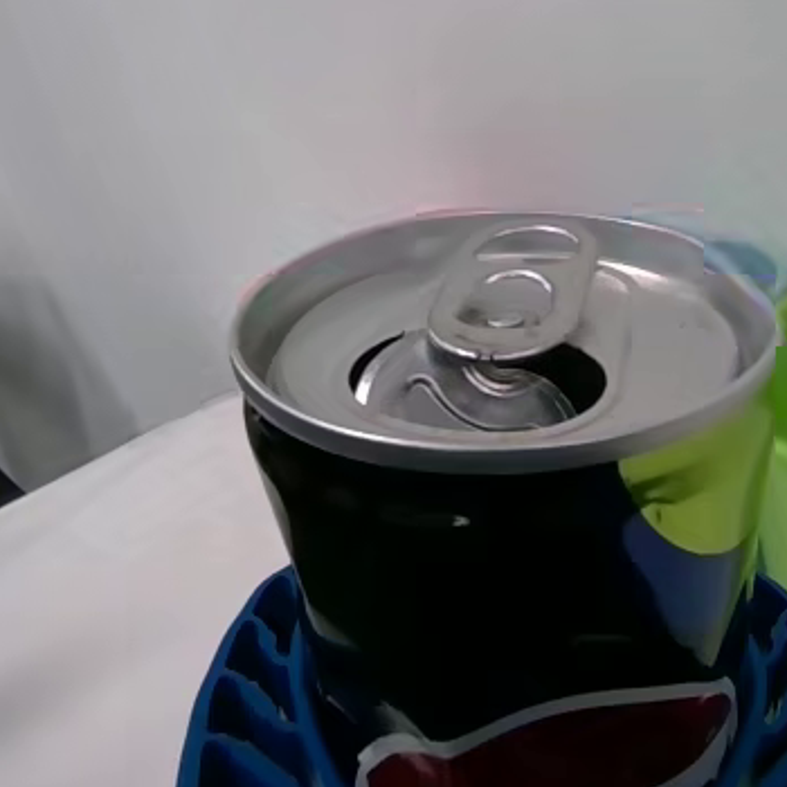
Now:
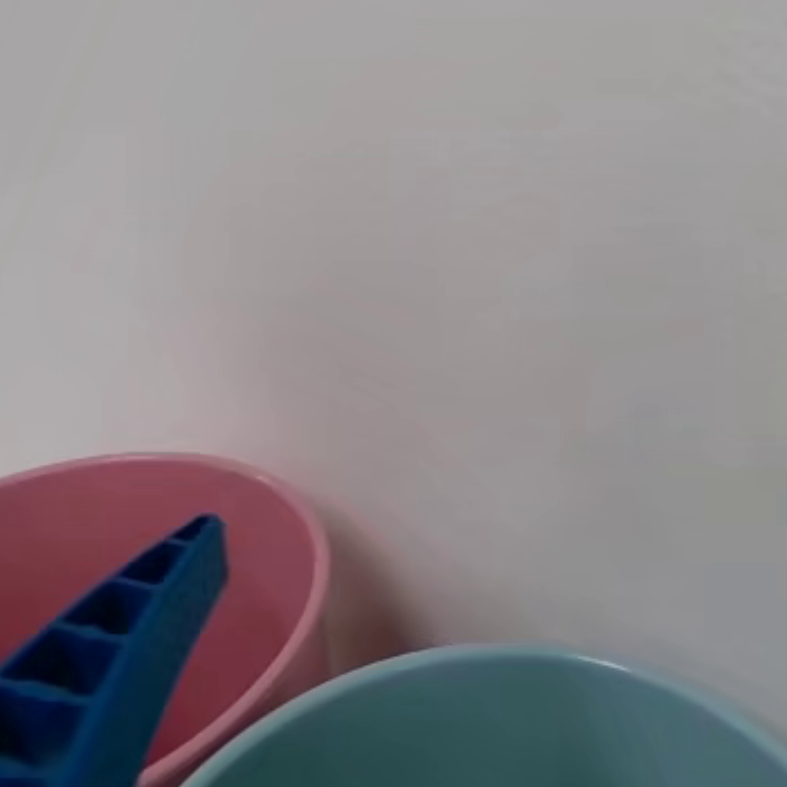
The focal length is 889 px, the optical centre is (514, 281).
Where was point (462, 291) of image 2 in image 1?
[560, 70]
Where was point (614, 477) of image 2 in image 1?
[648, 141]
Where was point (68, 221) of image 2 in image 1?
[343, 123]
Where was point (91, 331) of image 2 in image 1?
[362, 191]
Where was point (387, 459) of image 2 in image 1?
[540, 189]
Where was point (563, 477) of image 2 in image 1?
[625, 154]
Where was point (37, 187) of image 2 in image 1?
[321, 109]
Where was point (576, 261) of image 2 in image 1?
[608, 31]
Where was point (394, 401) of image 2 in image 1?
[538, 150]
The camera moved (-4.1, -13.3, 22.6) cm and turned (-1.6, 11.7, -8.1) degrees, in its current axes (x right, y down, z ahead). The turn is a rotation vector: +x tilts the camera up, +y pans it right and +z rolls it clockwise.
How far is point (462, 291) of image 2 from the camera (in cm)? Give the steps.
Same point in image 1: (560, 70)
Lens distortion: small
Without the rotation = (560, 70) rotated by (1.6, -11.7, 8.1) degrees = (409, 38)
Disparity in y = 38 - 291 = -253 px
Pixels from centre = 38 - 281 = -243 px
Depth = (focal length · move down - pixels from centre · move ahead) / disparity = (889 · (-13.3) - (-243) · 22.6) / (-253) = (-11823.7 - (-5491.8)) / (-253) = -6331.9 / (-253) = 25.0 cm
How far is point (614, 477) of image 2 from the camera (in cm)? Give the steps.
Same point in image 1: (648, 141)
Lens distortion: small
Without the rotation = (648, 141) rotated by (1.6, -11.7, 8.1) degrees = (486, 125)
Disparity in y = 125 - 477 = -352 px
Pixels from centre = 125 - 281 = -156 px
Depth = (focal length · move down - pixels from centre · move ahead) / disparity = (889 · (-13.3) - (-156) · 22.6) / (-352) = (-11823.7 - (-3525.6)) / (-352) = -8298.1 / (-352) = 23.6 cm
